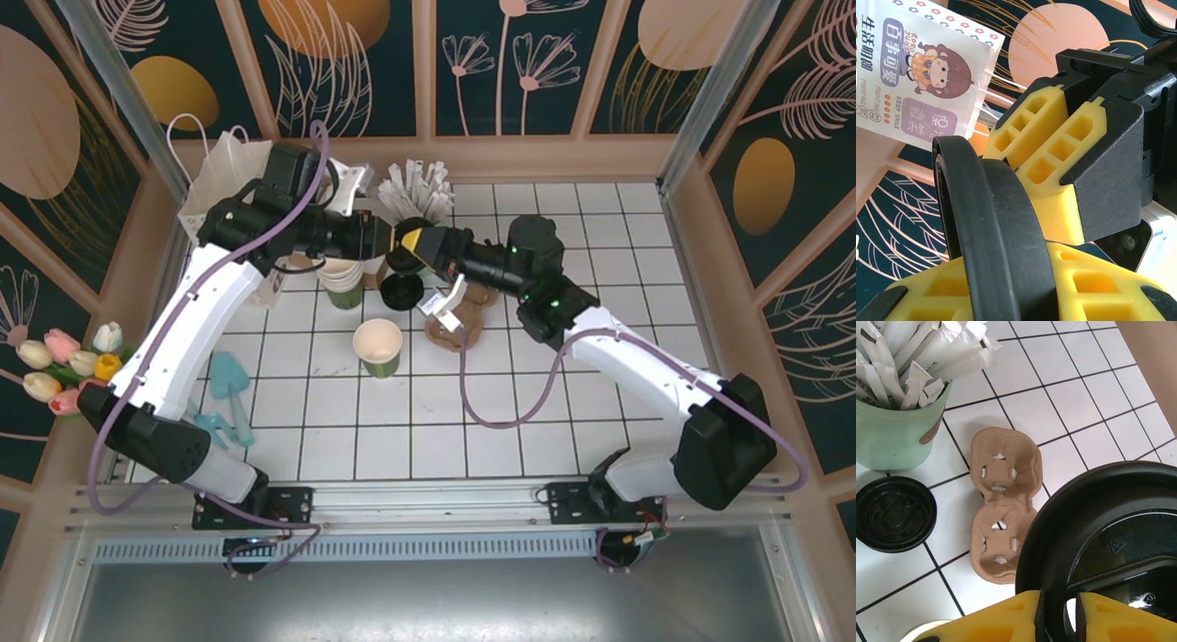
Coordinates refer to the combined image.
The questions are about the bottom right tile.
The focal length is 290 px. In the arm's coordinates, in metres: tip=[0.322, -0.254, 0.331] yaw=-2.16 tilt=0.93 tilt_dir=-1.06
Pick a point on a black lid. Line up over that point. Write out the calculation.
Black lid: pixel (1141, 535)
Where the gripper would land: (1062, 605)
Gap right in the picture ≈ 0.022 m
Gap up in the picture ≈ 0.023 m
Picture right, in the arm's axes = (cos(yaw), sin(yaw)) = (cos(-2.16), sin(-2.16)) = (-0.556, -0.831)
Picture up, in the arm's axes = (-sin(yaw), cos(yaw)) = (0.831, -0.556)
Move = gap right × picture right + gap up × picture up = 0.022 × (-0.556, -0.831) + 0.023 × (0.831, -0.556) = (0.007, -0.031) m
Target = tip + move = (0.322, -0.254) + (0.007, -0.031) = (0.329, -0.285) m
Length of the move = √(0.007² + (-0.031)²) = 0.032 m
Lined up before the move (within 0.02 m)? 0.032 ≥ 0.02, so no
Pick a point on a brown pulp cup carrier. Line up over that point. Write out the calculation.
Brown pulp cup carrier: pixel (1004, 514)
Where the gripper would land: (1062, 605)
Gap right in the picture ≈ 0.084 m, ignoring height (the point only appears left of the landing spot because of the viewpoint)
Gap up in the picture ≈ 0.117 m
Picture right, in the arm's axes = (cos(yaw), sin(yaw)) = (cos(-2.16), sin(-2.16)) = (-0.556, -0.831)
Picture up, in the arm's axes = (-sin(yaw), cos(yaw)) = (0.831, -0.556)
Move = gap right × picture right + gap up × picture up = 0.084 × (-0.556, -0.831) + 0.117 × (0.831, -0.556) = (0.051, -0.135) m
Target = tip + move = (0.322, -0.254) + (0.051, -0.135) = (0.373, -0.389) m
Length of the move = √(0.051² + (-0.135)²) = 0.144 m
Lined up before the move (within 0.02 m)? 0.144 ≥ 0.02, so no
